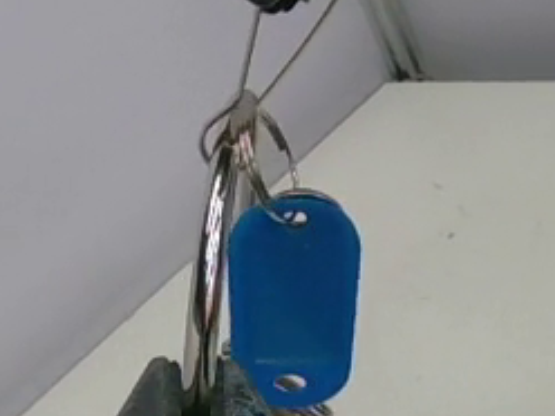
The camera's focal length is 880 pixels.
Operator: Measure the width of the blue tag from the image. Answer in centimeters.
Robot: 2cm.
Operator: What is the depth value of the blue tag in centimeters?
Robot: 15cm.
